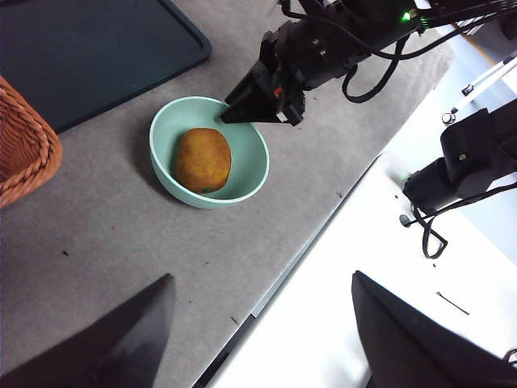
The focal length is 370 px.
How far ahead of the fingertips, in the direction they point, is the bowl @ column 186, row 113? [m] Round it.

0.28

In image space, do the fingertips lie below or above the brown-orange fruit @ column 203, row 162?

below

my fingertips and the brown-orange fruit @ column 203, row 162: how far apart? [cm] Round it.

25

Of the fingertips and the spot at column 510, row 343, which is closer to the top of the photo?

the fingertips

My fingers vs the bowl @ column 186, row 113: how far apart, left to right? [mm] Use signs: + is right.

-82

